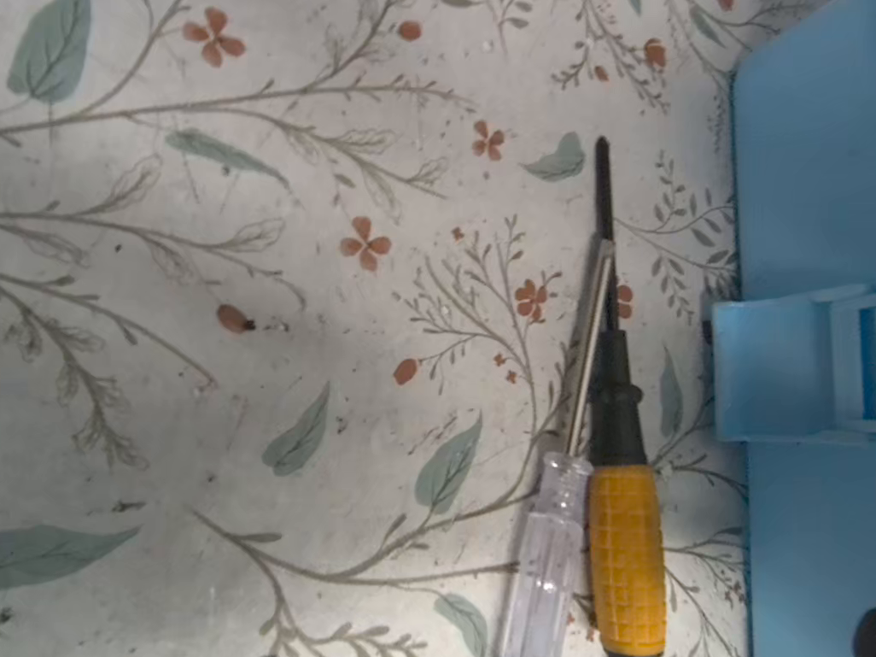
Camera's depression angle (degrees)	63°
